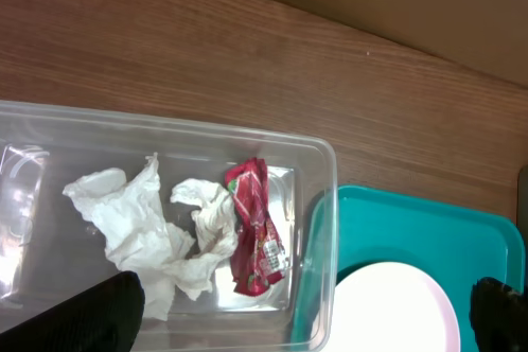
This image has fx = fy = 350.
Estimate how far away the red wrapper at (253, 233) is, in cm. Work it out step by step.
Physical size ~ 13.0 cm
Endpoints: (244, 164), (262, 293)
Size in pixels = sqrt((262 - 244)**2 + (293 - 164)**2) = 130 px
Distance from the camera = focal length * physical size / size in pixels = 350 * 13.0 / 130 = 35.0 cm
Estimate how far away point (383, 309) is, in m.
0.408
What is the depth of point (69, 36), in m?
0.367
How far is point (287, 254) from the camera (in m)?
0.386
